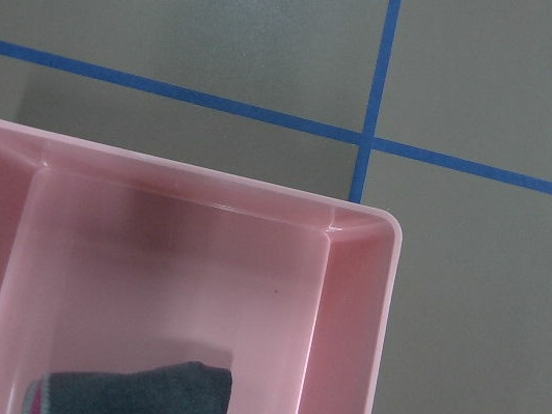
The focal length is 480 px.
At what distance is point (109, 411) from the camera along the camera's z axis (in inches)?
11.40

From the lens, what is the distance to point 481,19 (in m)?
0.41

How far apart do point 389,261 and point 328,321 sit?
0.10m

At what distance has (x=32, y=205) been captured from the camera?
335mm

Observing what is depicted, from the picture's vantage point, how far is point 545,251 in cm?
40.3

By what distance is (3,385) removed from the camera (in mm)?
325

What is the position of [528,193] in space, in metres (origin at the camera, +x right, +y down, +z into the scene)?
(0.209, -0.011, 0.403)

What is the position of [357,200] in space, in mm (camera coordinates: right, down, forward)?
(64, -5, 379)

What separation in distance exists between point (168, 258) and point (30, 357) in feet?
0.37

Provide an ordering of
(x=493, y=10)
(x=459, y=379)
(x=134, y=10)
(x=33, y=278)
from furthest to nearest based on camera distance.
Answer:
(x=493, y=10) → (x=459, y=379) → (x=134, y=10) → (x=33, y=278)

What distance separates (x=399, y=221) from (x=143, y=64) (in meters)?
0.23

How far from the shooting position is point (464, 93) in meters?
0.40

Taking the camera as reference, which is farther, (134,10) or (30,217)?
(134,10)

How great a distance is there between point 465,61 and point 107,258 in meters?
0.33

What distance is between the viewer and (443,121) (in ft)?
1.30

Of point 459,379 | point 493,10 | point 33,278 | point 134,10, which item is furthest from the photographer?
point 493,10

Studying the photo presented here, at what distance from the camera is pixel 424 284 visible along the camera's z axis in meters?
0.38

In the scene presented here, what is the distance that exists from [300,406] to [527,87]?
320 millimetres

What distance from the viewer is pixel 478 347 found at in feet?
1.27

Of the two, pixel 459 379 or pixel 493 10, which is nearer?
pixel 459 379

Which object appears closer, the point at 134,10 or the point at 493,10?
the point at 134,10

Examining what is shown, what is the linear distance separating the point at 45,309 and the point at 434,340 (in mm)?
290

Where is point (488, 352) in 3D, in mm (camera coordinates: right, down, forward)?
(168, 115, 389)
